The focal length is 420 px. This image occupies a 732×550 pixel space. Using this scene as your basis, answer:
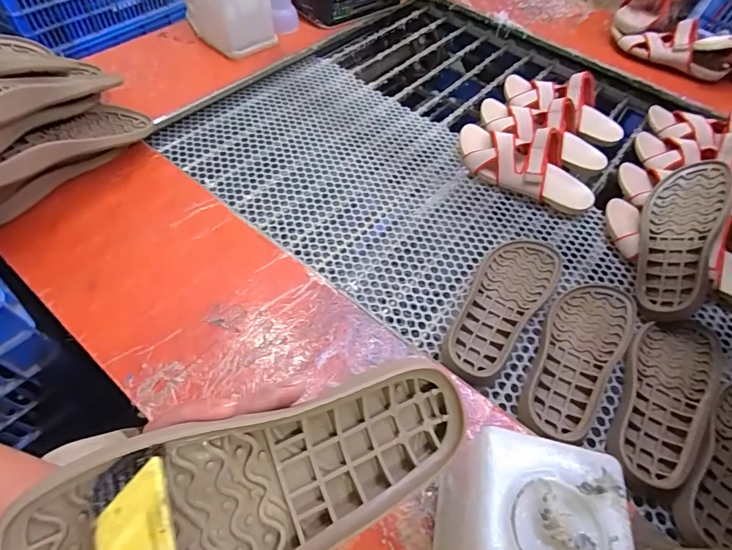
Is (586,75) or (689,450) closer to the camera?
(689,450)

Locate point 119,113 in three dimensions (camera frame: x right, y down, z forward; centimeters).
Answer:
(-35.6, -23.2, 59.9)

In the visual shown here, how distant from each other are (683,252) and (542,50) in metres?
0.61

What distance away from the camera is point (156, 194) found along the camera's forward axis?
569 mm

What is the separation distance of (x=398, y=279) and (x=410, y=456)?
0.32m

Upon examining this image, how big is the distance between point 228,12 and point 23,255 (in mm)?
524

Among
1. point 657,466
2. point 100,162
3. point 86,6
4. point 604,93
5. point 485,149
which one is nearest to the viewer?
point 657,466

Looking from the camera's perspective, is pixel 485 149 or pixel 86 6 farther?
pixel 86 6

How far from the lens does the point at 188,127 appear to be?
2.331 feet

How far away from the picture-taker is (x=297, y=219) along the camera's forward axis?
24.62 inches

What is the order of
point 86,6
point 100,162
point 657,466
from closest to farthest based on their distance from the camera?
1. point 657,466
2. point 100,162
3. point 86,6

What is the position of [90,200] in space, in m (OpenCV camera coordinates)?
(-0.369, -0.101, 0.558)

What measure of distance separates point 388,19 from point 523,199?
57.4 centimetres

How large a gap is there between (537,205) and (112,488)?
648mm

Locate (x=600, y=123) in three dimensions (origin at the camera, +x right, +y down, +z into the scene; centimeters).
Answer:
(43.5, -28.1, 76.9)

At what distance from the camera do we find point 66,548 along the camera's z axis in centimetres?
20.6

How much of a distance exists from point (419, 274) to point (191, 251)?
300 millimetres

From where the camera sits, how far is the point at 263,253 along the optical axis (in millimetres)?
524

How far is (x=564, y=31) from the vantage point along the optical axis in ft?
3.23

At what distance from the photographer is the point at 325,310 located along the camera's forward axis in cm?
48.4

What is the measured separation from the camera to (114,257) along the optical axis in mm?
500

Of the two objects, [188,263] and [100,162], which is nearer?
[188,263]

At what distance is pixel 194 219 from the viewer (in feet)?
1.79
